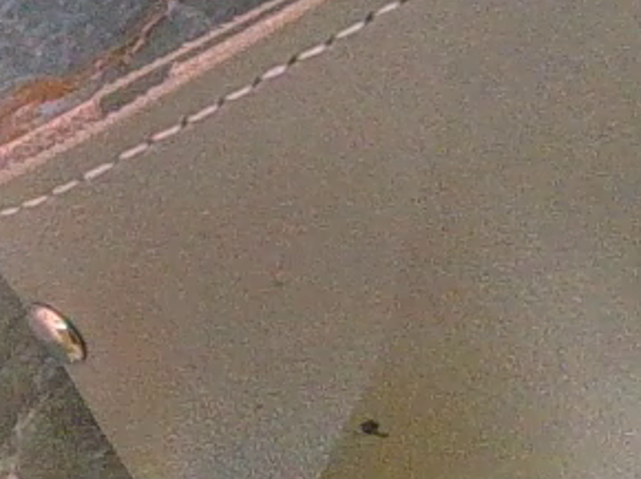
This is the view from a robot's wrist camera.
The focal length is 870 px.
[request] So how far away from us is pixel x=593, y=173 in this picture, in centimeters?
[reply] About 7.8 centimeters from the camera.
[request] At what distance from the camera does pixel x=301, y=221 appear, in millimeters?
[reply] I'd estimate 74 millimeters.
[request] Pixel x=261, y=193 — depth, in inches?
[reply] Roughly 2.8 inches.
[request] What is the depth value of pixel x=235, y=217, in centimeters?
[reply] Depth: 7.2 centimeters.
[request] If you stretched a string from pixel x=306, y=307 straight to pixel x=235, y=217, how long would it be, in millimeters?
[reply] approx 11 millimeters
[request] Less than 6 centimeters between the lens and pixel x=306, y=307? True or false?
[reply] False.
